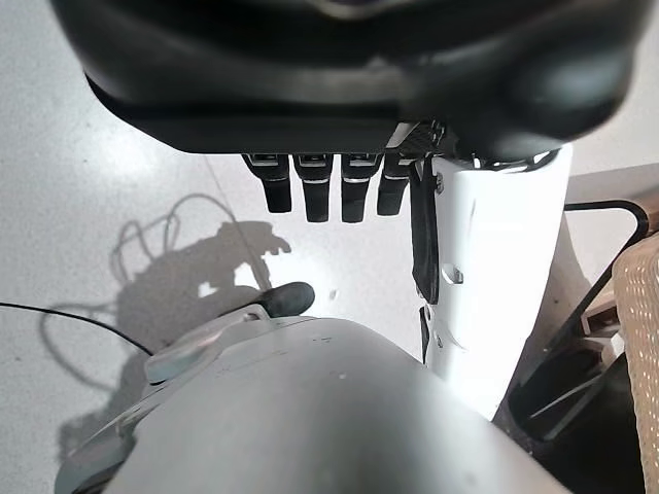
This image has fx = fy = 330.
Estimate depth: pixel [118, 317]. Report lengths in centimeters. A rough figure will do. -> 51 centimeters
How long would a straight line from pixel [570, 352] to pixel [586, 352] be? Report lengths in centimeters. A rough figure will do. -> 4 centimeters
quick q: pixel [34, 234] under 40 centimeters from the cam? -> no
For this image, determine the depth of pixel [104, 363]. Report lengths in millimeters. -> 469 millimeters
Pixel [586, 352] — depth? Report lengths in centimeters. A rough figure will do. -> 67 centimeters
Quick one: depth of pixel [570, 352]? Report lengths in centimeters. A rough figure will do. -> 66 centimeters
